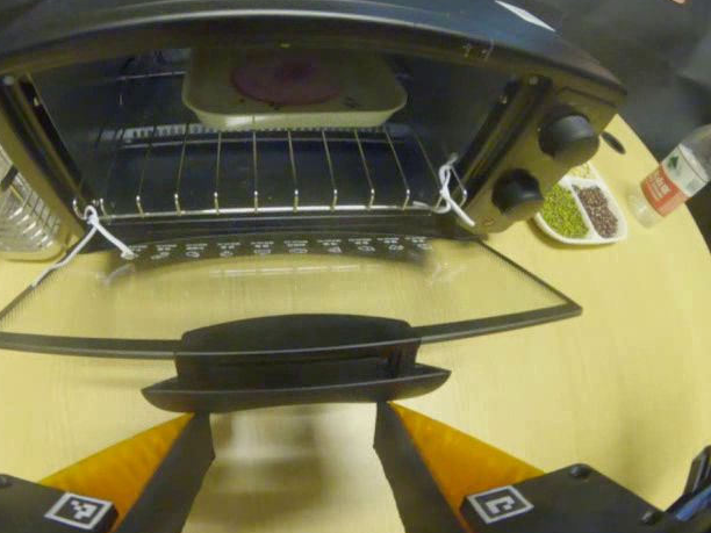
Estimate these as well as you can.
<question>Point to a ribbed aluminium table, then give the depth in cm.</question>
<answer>This image doesn't seem to have a ribbed aluminium table in it.</answer>
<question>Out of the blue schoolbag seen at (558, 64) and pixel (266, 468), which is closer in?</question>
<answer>I don't see a blue schoolbag.</answer>
